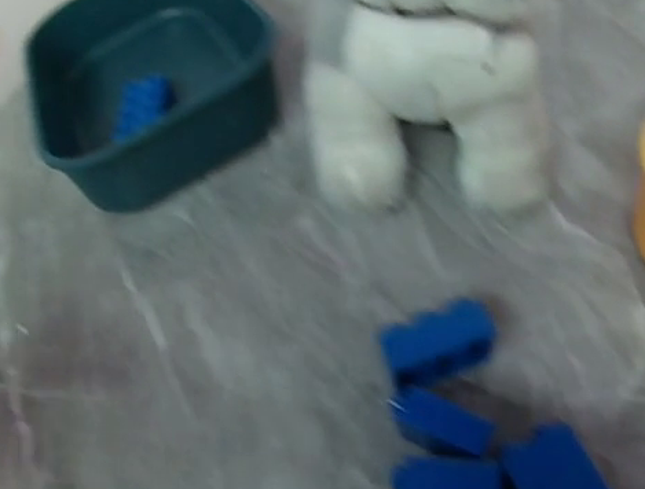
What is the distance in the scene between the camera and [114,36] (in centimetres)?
47.2

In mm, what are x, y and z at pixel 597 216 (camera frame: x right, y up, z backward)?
(150, 18, -294)

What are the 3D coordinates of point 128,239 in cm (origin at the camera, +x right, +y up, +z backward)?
(-12.0, 0.5, -34.5)

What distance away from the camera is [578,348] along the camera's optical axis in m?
0.255

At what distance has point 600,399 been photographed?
0.783 feet

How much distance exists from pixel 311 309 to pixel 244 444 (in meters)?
0.076

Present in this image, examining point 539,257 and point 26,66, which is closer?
point 539,257

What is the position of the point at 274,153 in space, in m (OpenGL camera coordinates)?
(-0.031, 0.057, -0.362)

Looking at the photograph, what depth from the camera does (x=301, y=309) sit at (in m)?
0.294

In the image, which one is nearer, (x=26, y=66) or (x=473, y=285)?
(x=473, y=285)

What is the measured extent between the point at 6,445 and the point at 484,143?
312 millimetres

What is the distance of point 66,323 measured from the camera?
319 mm

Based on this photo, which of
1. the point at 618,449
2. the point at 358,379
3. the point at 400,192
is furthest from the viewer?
the point at 400,192

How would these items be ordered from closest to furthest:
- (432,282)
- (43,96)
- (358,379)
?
(358,379) → (432,282) → (43,96)

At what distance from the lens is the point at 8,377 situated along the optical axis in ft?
1.005

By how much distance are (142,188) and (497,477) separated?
0.249m

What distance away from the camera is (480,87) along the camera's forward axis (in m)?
0.247

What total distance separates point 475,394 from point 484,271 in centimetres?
6.7

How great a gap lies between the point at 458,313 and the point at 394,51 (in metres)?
0.119

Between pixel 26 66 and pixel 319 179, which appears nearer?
pixel 319 179

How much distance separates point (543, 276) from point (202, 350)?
17.9cm

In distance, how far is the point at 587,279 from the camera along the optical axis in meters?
0.274

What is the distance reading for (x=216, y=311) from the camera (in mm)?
304
